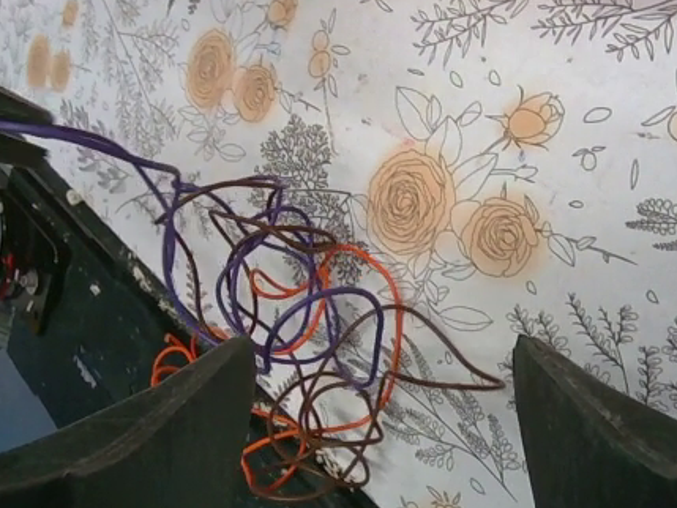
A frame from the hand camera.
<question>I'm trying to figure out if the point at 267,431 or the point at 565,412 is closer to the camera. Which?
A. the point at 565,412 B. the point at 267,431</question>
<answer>A</answer>
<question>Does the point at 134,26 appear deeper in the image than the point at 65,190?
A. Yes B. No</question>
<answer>B</answer>
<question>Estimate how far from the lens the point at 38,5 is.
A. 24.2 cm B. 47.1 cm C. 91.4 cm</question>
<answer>B</answer>
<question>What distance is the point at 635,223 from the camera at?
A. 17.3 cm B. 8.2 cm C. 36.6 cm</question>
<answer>A</answer>
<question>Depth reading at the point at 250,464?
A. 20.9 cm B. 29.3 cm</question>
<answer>B</answer>
